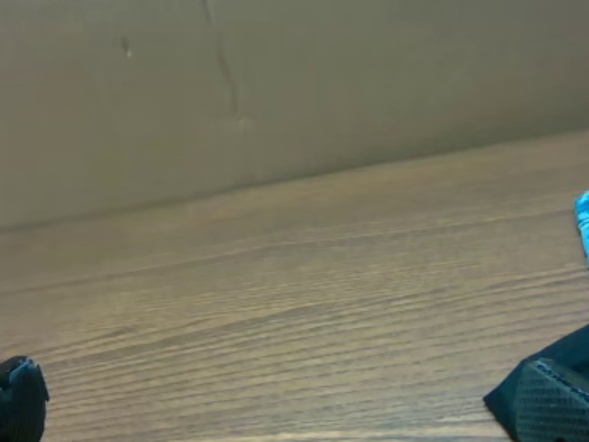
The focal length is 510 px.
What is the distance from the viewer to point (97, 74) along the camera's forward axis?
56.8 cm

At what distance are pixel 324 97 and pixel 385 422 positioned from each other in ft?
1.25

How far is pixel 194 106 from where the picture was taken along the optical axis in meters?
0.59

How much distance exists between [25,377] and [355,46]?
52.0 centimetres

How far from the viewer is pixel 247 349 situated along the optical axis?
0.38 meters

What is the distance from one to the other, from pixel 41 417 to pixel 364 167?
0.55 metres

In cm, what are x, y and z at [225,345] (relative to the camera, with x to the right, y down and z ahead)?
(-5.3, 9.6, 39.1)

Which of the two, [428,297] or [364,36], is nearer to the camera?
[428,297]

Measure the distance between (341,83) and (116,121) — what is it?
0.891ft

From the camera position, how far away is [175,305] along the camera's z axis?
0.45 meters

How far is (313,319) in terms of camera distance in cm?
39.7

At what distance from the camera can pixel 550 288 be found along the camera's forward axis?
37.0 cm

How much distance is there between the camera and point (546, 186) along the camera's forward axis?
48.9cm

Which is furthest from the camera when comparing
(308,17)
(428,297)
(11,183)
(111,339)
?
(11,183)

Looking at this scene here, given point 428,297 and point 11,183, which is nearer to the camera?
point 428,297

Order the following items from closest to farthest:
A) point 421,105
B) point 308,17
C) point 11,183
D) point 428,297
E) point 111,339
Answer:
point 428,297
point 111,339
point 308,17
point 421,105
point 11,183

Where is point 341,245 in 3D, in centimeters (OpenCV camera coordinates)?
(4.4, 2.3, 48.0)

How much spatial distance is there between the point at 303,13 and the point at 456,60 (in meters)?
0.18

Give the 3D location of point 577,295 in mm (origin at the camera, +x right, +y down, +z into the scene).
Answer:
(197, 52, 359)

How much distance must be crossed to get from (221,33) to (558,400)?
526 mm

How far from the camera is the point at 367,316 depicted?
38.7 cm

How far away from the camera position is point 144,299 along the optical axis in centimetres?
47.2

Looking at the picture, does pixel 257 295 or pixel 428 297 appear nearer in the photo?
pixel 428 297
